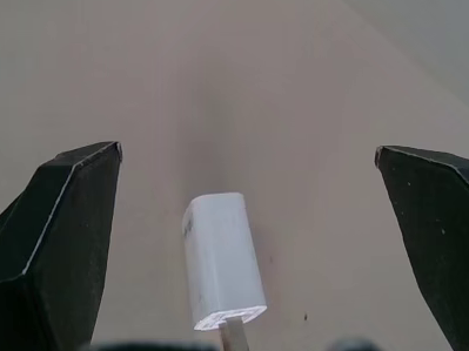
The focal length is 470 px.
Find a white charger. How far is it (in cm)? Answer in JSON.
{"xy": [222, 276], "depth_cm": 17.6}
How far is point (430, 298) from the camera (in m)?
0.081
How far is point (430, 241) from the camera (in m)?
0.081
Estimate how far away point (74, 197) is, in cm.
7.3
